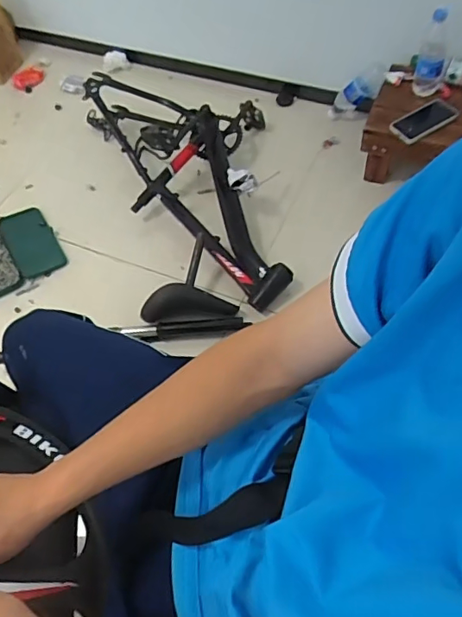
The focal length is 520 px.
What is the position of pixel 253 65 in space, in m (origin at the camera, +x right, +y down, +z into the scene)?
(0.073, -0.784, 1.668)

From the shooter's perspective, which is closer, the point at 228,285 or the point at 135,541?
the point at 135,541

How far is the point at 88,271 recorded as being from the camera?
137.4cm

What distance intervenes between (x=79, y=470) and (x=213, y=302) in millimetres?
800

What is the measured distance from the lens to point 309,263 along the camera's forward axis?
1336 mm

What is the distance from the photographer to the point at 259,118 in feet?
4.98

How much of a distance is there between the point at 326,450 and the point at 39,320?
50.7cm

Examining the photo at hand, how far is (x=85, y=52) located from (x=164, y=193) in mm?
817

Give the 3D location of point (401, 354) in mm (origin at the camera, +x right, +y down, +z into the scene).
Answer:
(100, 27, 304)

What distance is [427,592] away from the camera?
0.28 m

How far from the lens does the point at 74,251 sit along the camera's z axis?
139.6 cm

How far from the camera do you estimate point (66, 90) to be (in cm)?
174.9

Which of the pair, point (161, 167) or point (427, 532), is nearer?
point (427, 532)

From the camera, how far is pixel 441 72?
4.468ft

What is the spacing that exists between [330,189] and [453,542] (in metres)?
1.28

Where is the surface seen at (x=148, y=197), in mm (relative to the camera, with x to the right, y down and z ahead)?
(-225, -302, 1411)

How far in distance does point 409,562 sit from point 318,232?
1.15m

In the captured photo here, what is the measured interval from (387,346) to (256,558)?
7.90 inches

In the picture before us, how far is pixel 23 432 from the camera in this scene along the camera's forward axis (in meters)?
0.61

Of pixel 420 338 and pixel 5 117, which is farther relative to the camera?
pixel 5 117

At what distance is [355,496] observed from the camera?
0.35m

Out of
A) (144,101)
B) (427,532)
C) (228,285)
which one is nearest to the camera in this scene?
(427,532)

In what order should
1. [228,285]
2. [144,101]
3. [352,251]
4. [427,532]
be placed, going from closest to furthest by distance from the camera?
[427,532] → [352,251] → [228,285] → [144,101]
